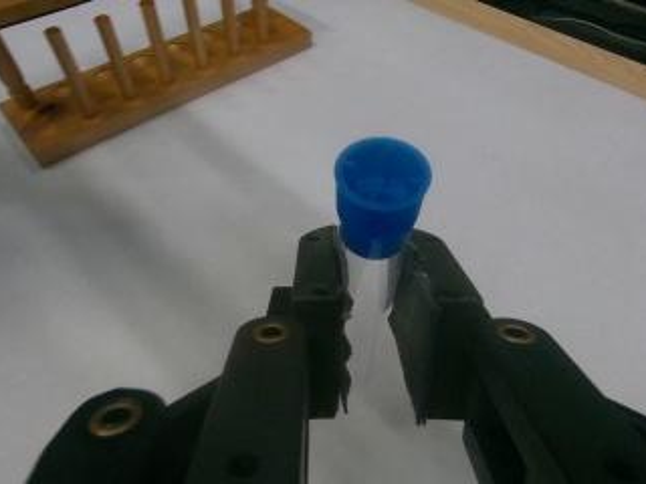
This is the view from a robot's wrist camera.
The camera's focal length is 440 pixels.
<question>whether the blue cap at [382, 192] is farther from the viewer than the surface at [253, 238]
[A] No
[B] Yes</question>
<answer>[A]</answer>
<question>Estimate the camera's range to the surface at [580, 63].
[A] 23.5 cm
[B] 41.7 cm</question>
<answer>[B]</answer>
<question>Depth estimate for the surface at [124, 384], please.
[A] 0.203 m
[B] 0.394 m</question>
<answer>[A]</answer>
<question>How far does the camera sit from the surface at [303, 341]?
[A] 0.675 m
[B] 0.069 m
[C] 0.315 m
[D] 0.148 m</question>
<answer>[B]</answer>
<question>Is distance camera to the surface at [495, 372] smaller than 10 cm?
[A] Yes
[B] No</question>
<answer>[A]</answer>
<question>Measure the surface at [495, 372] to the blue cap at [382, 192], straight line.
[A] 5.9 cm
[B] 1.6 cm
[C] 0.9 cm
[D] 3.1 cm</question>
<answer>[D]</answer>
